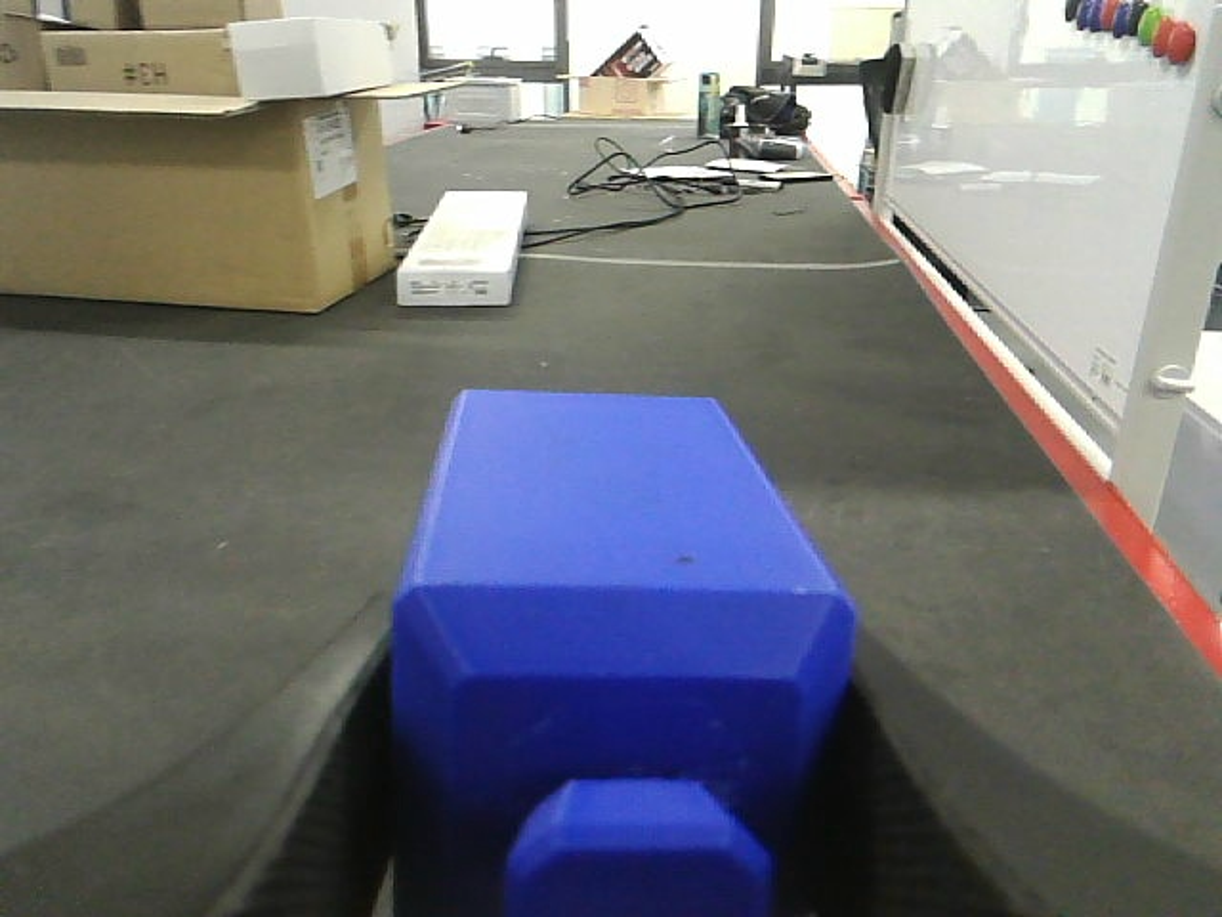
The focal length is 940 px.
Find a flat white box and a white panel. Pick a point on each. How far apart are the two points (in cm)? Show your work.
Flat white box: at (464, 247), depth ≈ 128.0 cm
White panel: at (1014, 211), depth ≈ 107.8 cm
Offset in the image plane ≈ 65.5 cm
Depth offset = 128.0 - 107.8 = 20.2 cm
Total distance = sqrt(offset in the image plane^2 + depth offset^2) = sqrt(65.5^2 + 20.2^2) = 68.5 cm
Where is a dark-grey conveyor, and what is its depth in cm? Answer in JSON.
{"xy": [191, 461], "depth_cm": 76.5}
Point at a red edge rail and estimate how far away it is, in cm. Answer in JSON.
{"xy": [1095, 490], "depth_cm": 73.1}
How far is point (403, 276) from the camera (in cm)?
117.3
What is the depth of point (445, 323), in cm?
112.2
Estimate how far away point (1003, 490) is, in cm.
72.9
